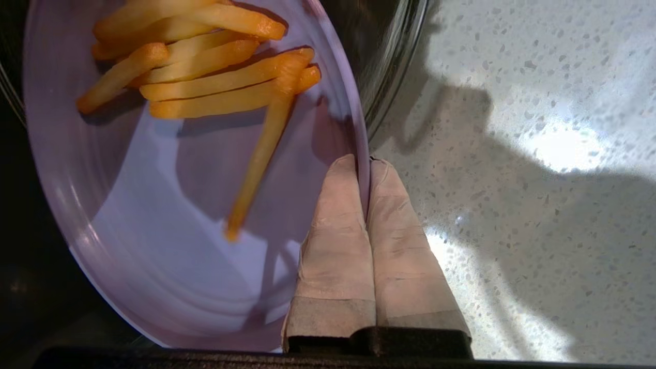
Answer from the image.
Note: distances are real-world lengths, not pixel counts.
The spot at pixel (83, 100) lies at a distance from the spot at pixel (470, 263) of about 24.1 cm.
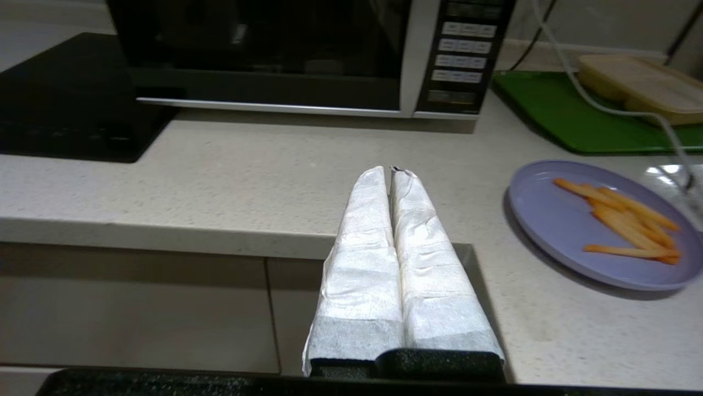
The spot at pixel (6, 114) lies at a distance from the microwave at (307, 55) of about 42.4 cm.
